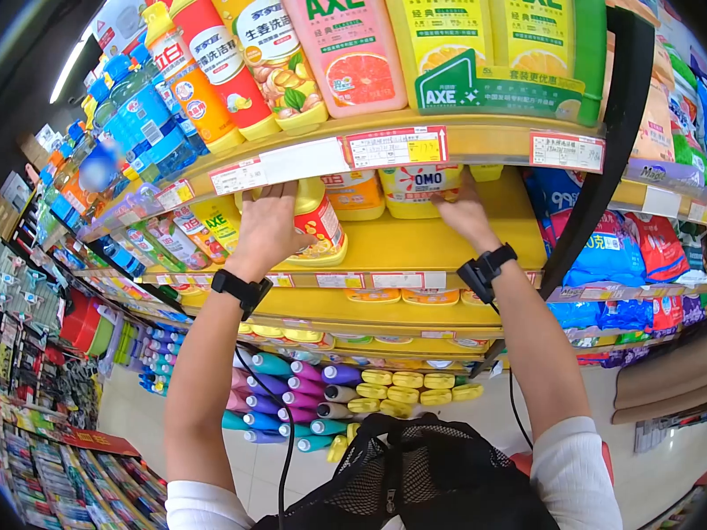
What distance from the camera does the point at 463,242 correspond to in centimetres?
42.8

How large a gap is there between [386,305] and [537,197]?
47.5 centimetres

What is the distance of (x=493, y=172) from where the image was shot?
19.05 inches

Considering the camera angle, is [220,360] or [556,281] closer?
[220,360]

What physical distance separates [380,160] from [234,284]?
0.209 m

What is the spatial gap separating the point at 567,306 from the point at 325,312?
68.1 cm

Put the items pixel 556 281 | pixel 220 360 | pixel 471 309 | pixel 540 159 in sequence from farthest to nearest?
pixel 471 309
pixel 556 281
pixel 220 360
pixel 540 159

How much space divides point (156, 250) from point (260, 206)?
42.4 cm

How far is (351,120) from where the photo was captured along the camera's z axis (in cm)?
24.3

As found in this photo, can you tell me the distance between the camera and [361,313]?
752 millimetres

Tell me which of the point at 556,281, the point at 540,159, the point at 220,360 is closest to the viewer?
the point at 540,159

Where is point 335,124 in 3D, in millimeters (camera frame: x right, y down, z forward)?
(-18, -145, 252)

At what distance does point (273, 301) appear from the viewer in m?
0.779

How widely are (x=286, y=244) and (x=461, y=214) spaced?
0.782 ft

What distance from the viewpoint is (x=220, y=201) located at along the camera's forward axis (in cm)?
42.7

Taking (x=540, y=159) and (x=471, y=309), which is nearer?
(x=540, y=159)

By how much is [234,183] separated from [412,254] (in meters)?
0.301

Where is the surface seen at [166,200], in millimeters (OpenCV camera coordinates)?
(-297, -106, 349)

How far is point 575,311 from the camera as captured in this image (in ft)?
1.762

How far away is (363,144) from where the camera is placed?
24.4 cm

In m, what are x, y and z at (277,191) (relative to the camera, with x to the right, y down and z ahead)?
(-0.103, -0.101, 0.348)

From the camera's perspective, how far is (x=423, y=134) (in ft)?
0.734
